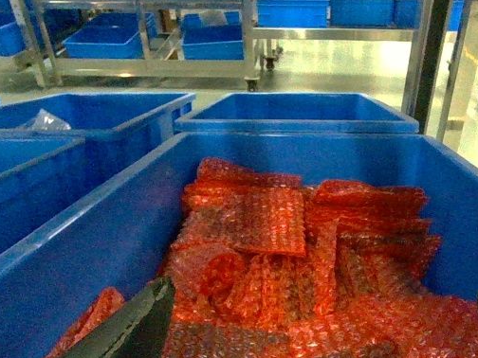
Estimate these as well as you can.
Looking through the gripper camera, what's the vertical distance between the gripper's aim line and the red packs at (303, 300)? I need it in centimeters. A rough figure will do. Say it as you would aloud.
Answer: Sixteen centimetres down
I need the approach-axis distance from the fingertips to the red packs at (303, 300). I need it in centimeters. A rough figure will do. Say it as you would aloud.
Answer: Sixteen centimetres
